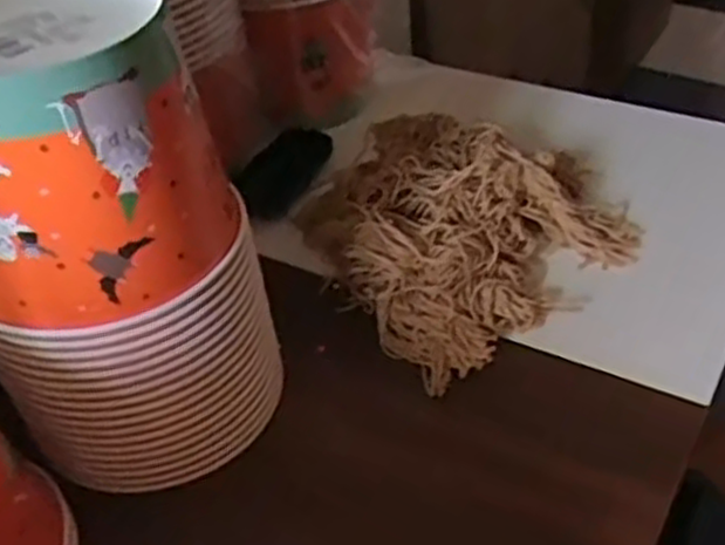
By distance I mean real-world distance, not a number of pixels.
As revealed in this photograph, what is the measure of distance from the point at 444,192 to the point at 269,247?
0.16 metres

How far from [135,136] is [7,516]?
0.668 feet

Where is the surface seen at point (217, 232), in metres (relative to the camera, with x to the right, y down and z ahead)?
(-0.080, -0.022, 0.471)

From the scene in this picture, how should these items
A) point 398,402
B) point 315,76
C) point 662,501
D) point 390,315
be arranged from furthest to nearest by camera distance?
point 315,76 > point 390,315 > point 398,402 > point 662,501

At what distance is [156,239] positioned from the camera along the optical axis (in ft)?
1.41

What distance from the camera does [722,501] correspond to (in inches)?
30.10

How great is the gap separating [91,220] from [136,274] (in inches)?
1.49

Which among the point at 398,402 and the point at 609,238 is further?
the point at 609,238

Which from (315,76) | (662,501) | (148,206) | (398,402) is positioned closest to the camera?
(148,206)

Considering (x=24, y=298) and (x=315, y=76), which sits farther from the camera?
(x=315, y=76)

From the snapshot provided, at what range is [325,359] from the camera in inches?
22.93

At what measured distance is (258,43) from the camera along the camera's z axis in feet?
2.40

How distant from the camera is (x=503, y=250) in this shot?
63.7 centimetres

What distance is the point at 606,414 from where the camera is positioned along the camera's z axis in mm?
533

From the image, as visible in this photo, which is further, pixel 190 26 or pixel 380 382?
pixel 190 26

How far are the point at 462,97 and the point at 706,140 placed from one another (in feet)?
0.83

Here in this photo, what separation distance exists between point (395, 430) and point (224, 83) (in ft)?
1.02

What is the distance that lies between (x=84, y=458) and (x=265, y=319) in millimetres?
138

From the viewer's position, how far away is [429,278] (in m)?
0.60

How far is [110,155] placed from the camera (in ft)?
1.30

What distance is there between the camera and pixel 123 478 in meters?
0.52

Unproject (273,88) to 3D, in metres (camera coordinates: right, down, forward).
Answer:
(-0.079, -0.164, 0.766)

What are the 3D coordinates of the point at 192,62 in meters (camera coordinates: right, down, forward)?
(-0.126, -0.156, 0.642)
